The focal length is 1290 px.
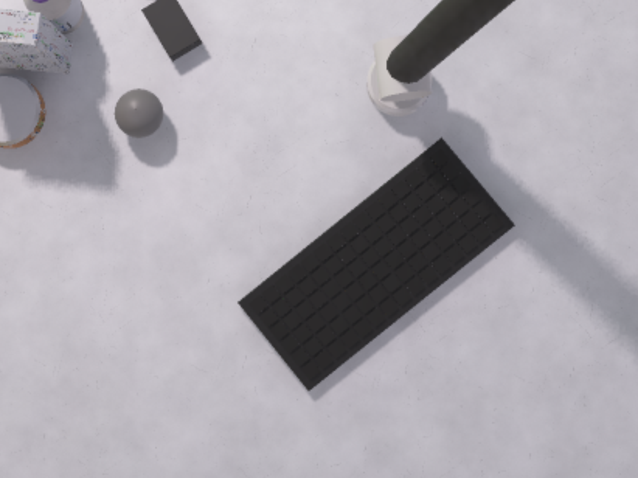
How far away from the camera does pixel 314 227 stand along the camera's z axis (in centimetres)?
149.4

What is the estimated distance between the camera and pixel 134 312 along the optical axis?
4.896 ft

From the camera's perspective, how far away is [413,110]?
1479mm

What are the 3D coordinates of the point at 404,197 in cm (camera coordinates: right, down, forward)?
(9.7, -4.7, 148.0)

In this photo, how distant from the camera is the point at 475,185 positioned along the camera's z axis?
147.9cm

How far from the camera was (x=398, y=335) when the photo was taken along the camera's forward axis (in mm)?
1485

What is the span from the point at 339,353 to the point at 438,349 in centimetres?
11.4

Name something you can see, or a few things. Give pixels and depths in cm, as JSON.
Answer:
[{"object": "bottle", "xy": [53, 0], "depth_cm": 140.8}, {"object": "ball", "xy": [138, 114], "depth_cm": 144.8}]

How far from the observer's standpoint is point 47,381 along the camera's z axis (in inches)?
58.66

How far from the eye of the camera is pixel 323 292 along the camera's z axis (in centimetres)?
147.5

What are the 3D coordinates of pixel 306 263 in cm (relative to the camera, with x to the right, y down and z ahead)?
(-1.4, 2.7, 147.5)

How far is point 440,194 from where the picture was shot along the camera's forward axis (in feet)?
4.842
